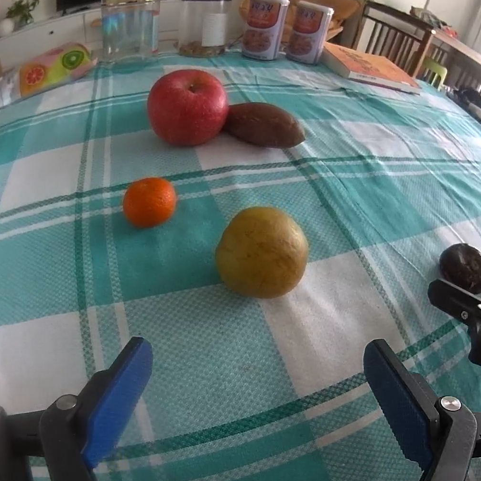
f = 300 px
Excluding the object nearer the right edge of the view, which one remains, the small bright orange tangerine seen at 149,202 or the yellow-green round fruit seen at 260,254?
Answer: the small bright orange tangerine
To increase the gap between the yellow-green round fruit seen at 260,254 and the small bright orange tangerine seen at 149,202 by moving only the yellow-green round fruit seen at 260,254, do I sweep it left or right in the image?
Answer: right
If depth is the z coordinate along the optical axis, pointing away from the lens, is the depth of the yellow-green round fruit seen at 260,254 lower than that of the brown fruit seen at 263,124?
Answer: yes
